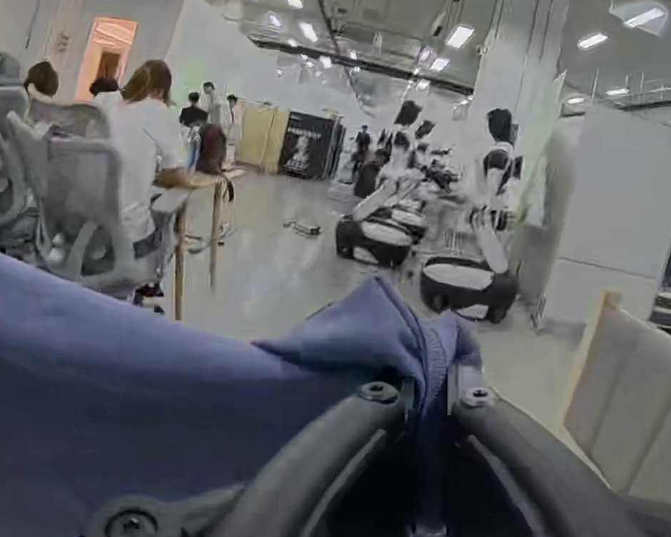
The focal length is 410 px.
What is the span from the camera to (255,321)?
229.2cm

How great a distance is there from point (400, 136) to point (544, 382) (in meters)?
2.368

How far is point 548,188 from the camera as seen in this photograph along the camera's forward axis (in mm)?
3002

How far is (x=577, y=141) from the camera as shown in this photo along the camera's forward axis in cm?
250.7

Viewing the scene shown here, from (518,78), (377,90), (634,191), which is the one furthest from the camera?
(377,90)

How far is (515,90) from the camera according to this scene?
16.109 feet

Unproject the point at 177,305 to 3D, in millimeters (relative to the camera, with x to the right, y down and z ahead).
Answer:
(-778, 197, 1940)

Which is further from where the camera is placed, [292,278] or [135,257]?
[292,278]

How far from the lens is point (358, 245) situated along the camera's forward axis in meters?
3.632

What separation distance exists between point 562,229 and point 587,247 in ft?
0.815

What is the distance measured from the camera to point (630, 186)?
7.722ft

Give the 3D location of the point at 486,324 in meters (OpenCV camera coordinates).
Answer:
(1.048, 0.423, 2.746)

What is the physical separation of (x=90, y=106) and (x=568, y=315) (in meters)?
3.132

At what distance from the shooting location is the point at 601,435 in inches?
29.29

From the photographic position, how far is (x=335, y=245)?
3794mm

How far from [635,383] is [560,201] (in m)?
2.446

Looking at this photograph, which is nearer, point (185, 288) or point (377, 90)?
point (185, 288)

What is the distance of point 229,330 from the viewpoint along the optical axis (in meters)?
2.137

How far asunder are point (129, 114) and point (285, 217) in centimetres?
348.2

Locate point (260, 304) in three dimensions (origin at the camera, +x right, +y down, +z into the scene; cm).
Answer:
(-46.9, 22.8, 252.6)

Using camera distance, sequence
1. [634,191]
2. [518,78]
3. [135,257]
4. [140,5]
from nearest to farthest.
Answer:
[135,257] < [634,191] < [518,78] < [140,5]

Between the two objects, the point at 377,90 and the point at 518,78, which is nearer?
the point at 518,78

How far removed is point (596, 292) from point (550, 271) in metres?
0.427
